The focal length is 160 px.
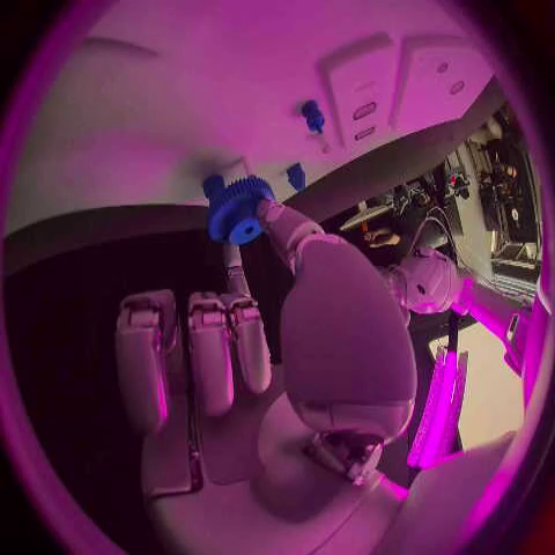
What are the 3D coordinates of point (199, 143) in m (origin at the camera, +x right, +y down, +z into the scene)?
(-0.053, -0.078, 0.091)

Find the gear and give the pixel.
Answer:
(239, 208)

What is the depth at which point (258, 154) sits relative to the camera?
5.14 inches

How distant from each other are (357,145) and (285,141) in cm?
10.2

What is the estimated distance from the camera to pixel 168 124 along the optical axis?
64mm

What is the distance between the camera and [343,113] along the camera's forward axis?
96 millimetres

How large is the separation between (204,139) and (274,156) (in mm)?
77

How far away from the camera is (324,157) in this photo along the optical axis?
0.17 m

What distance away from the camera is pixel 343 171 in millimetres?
232

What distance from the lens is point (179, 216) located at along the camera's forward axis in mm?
169

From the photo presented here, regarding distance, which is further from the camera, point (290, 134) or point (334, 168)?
point (334, 168)

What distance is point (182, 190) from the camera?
12.8 centimetres

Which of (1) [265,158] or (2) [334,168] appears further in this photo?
(2) [334,168]

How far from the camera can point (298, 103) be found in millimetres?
87

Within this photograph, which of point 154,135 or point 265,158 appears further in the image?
point 265,158

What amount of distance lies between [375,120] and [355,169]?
0.14 meters

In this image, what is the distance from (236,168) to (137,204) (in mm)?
100

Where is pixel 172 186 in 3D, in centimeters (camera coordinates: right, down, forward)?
(-9.1, -6.6, 11.6)
